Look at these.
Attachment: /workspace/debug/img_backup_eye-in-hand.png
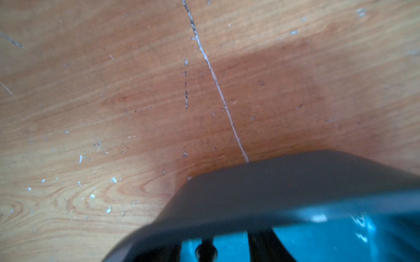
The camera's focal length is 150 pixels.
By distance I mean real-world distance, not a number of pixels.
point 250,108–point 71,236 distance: 7.6 inches
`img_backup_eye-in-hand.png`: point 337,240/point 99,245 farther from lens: point 99,245
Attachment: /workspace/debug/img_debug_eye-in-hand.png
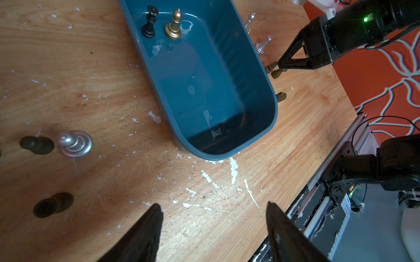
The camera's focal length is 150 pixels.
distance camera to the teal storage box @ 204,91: 9.5 inches
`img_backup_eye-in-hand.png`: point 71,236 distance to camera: 5.3 inches
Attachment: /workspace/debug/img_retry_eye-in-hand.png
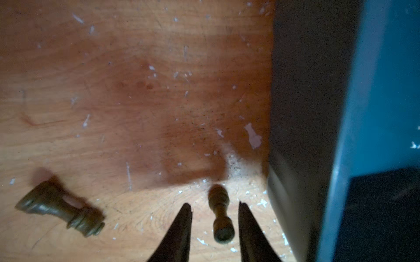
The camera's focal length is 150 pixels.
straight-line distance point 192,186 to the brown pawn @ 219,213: 1.1 inches
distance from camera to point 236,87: 3.8 inches
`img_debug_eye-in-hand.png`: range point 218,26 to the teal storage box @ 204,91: 4.5 inches
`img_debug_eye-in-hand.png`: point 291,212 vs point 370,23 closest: point 370,23
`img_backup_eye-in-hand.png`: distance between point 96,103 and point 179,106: 2.6 inches
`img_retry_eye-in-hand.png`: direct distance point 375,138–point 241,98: 4.4 inches
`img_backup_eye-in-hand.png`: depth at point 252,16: 3.6 inches
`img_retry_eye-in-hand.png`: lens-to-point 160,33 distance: 3.3 inches
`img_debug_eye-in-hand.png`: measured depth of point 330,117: 16.9 inches
